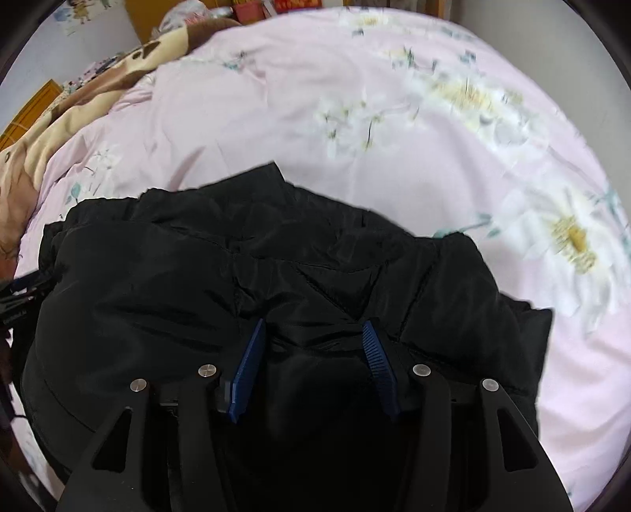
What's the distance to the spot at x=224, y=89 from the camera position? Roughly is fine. 11 inches
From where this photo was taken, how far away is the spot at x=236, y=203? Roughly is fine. 6 inches
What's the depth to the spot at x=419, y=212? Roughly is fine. 7 inches
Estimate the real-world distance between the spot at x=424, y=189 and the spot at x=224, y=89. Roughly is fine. 12 inches
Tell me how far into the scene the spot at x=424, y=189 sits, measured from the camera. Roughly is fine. 7 inches
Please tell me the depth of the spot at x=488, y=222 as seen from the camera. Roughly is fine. 6 inches
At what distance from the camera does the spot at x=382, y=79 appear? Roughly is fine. 9 inches
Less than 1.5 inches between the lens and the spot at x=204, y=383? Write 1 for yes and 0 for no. 0
